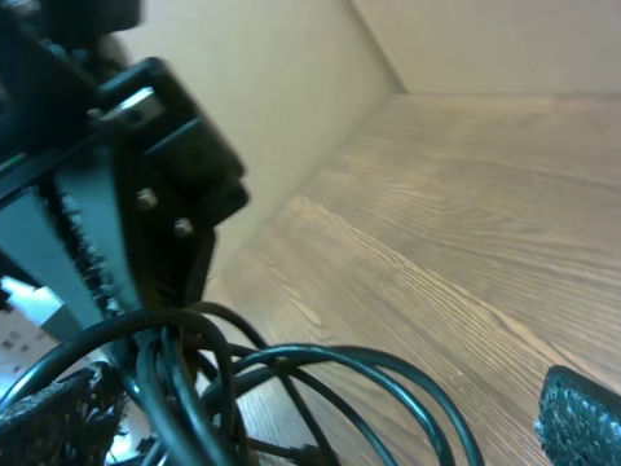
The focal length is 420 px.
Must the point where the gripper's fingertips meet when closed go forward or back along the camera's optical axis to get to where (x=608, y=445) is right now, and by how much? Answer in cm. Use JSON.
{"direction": "back", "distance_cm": 2.4}

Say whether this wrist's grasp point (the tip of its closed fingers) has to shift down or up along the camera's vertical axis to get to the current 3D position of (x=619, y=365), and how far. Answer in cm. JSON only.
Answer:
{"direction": "down", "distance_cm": 8.4}

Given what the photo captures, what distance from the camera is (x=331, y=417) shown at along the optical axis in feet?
1.733

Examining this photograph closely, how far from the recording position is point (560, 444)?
85 millimetres

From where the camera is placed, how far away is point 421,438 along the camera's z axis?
43.3 cm

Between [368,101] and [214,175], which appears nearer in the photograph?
[214,175]

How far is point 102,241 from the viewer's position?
131 millimetres

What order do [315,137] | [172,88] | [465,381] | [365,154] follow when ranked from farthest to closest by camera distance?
[315,137] > [365,154] > [465,381] > [172,88]

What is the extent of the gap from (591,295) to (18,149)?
0.479m

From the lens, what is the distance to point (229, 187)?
0.595 ft

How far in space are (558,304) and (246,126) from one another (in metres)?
0.786

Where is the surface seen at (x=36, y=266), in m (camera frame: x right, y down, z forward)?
(-0.083, 0.010, 0.133)

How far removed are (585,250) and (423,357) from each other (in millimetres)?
221

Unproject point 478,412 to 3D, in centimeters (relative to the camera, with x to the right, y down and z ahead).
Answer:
(16.9, 18.0, 41.1)

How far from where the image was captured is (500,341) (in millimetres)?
446

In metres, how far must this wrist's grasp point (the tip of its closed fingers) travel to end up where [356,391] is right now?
0.468

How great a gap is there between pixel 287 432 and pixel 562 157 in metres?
0.534

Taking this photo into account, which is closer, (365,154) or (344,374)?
(344,374)

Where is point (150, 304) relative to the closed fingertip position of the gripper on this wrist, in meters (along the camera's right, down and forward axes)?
(-0.053, -0.013, 0.031)

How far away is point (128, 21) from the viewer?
0.641 ft

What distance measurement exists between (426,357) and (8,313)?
1.400 feet

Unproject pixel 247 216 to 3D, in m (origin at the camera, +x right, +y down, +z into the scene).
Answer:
(-0.154, -0.041, 1.066)

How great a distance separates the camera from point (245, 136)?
39.90 inches

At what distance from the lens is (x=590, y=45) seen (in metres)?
0.558

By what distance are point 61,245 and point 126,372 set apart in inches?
1.78

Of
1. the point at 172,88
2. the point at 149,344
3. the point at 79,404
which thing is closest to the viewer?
the point at 79,404

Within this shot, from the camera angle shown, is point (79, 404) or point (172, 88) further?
point (172, 88)
